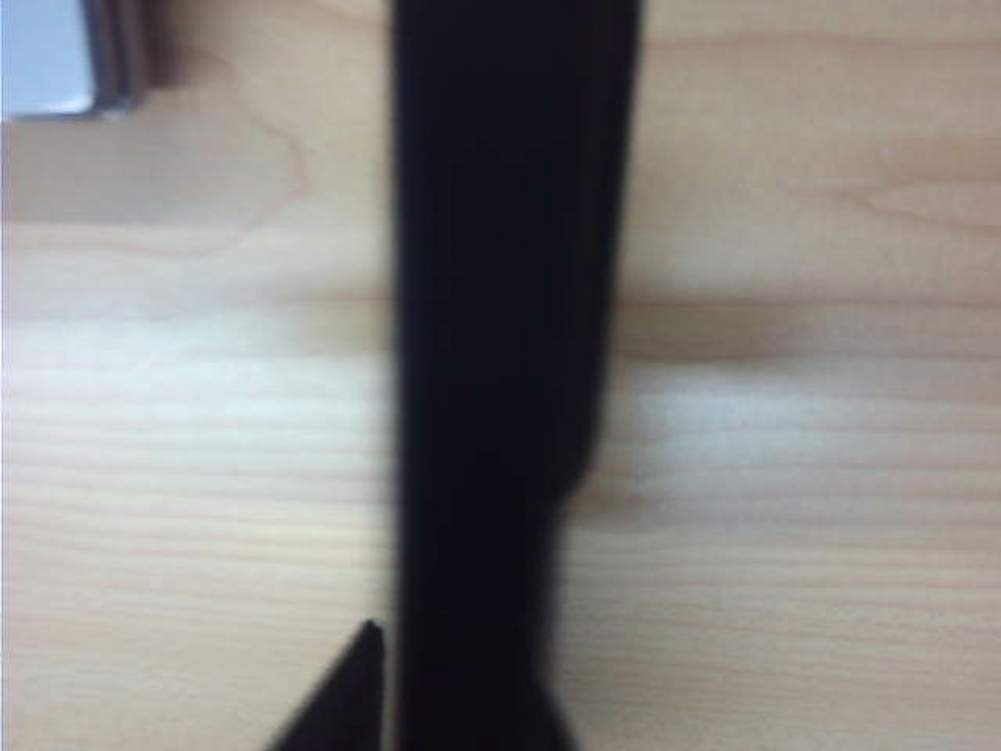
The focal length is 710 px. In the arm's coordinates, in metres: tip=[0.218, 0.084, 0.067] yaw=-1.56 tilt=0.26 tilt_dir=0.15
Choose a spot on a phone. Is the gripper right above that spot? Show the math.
Phone: at (501, 312)
Spot straight below the gripper: (472, 513)
Offset right in the picture ≈ 0.005 m
Offset up in the picture ≈ 0.039 m
Picture right, in the arm's axes = (cos(yaw), sin(yaw)) = (cos(-1.56), sin(-1.56)) = (0.011, -1.000)
Picture up, in the arm's axes = (-sin(yaw), cos(yaw)) = (1.000, 0.011)
Move = offset right × picture right + offset up × picture up = 0.005 × (0.011, -1.000) + 0.039 × (1.000, 0.011) = (0.039, -0.005) m
Target = tip + move = (0.218, 0.084) + (0.039, -0.005) = (0.257, 0.079) m
Length of the move = √(0.039² + (-0.005)²) = 0.039 m
Lined up (within 0.02 m)? 0.039 ≥ 0.02, so no
